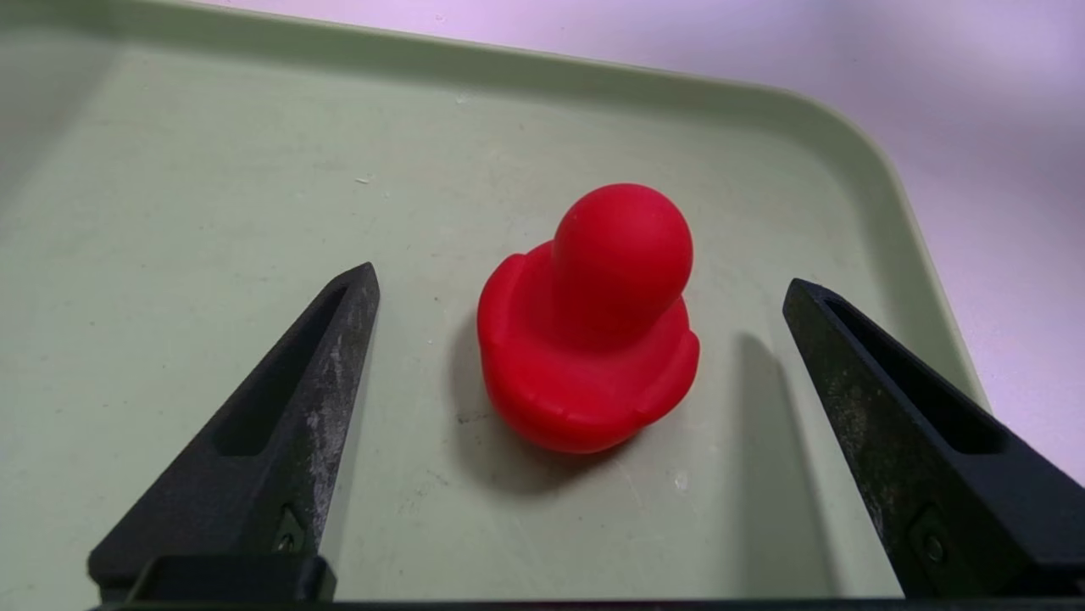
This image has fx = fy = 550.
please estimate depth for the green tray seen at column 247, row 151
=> It's roughly 0.14 meters from the lens.
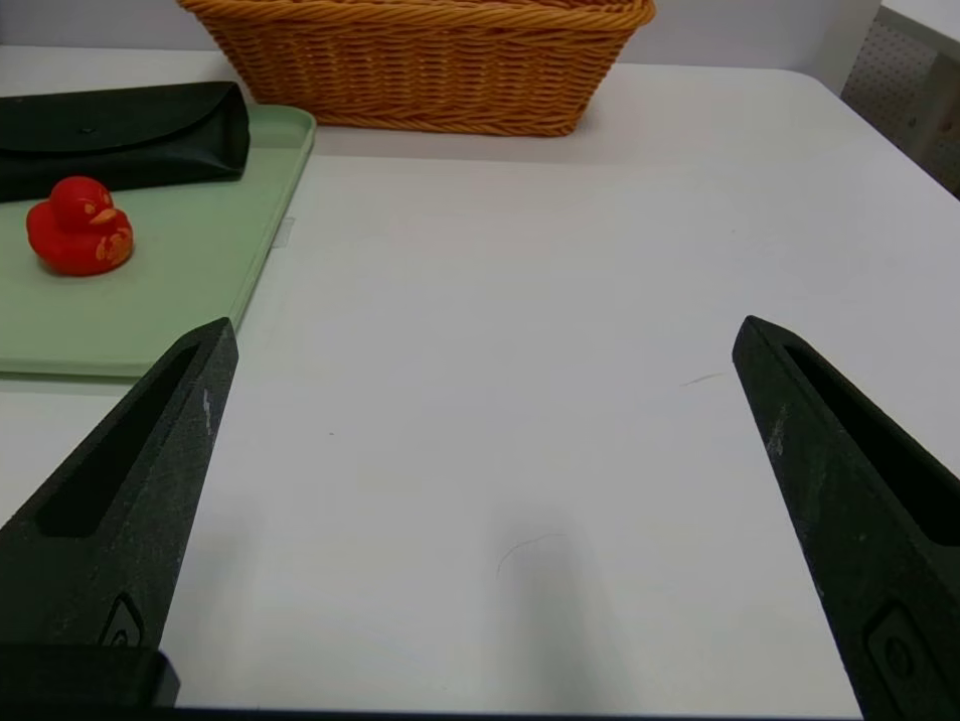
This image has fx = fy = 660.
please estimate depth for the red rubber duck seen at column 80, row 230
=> It's roughly 0.29 meters from the lens.
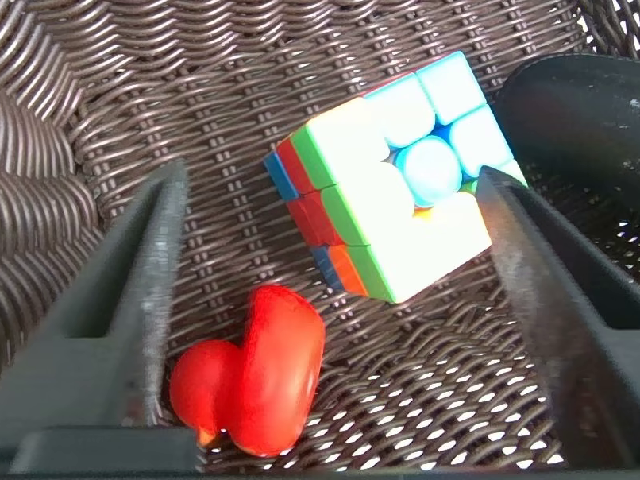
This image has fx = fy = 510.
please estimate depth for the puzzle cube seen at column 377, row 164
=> It's roughly 0.14 meters from the lens.
